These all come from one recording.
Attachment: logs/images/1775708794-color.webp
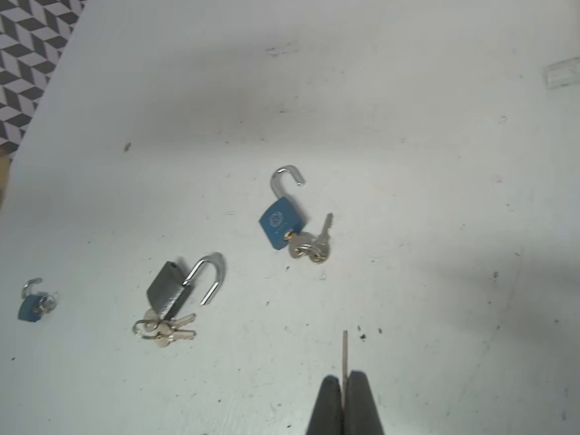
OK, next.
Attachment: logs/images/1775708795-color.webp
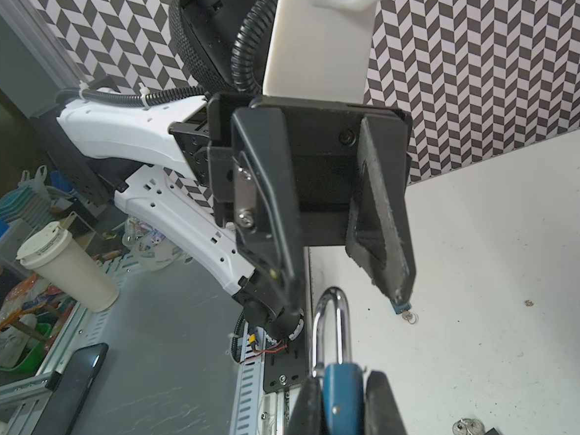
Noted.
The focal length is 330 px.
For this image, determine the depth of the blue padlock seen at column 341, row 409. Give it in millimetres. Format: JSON {"estimate_mm": 74}
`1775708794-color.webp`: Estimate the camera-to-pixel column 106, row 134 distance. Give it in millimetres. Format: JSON {"estimate_mm": 427}
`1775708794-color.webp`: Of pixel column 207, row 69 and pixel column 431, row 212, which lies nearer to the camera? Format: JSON {"estimate": "pixel column 431, row 212"}
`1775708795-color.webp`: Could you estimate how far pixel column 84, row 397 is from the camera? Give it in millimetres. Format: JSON {"estimate_mm": 623}
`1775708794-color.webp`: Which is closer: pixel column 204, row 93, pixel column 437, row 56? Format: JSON {"estimate": "pixel column 437, row 56"}
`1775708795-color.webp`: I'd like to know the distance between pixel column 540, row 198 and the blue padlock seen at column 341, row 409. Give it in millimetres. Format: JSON {"estimate_mm": 638}
